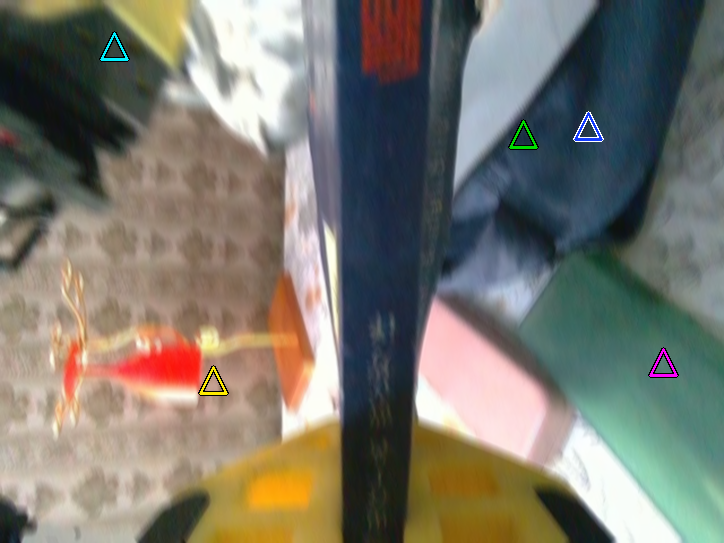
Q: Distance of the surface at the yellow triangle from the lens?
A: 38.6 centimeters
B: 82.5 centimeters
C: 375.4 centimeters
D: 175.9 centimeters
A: B
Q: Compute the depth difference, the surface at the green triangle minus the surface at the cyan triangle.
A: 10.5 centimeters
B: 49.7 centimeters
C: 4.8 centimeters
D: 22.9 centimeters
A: C
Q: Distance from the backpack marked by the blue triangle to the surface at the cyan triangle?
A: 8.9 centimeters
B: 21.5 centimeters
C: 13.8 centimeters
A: B
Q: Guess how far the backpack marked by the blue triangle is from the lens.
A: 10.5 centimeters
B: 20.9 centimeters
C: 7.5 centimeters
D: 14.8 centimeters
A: B
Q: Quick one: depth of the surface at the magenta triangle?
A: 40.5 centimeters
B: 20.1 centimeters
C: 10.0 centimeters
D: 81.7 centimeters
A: B
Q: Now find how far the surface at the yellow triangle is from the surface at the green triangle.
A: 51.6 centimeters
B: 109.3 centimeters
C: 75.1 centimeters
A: C
